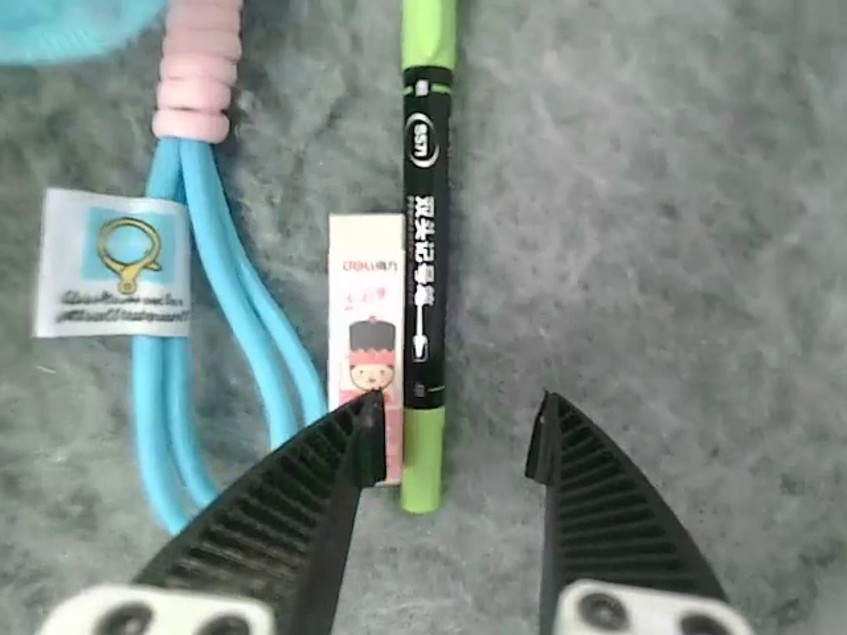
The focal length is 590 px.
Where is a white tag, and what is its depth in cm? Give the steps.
Position in the image: (113, 267)
Edges: (112, 196), (112, 334)
Size in the image = 334 − 196 = 138 px
Physical size ≈ 2.8 cm
Distance = focal length × physical size ÷ size in the image = 590 × 2.8 ÷ 138 = 12.0 cm
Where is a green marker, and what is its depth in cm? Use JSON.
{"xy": [428, 19], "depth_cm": 12.6}
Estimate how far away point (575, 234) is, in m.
0.14
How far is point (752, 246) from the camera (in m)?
0.14
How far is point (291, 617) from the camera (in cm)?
7.6
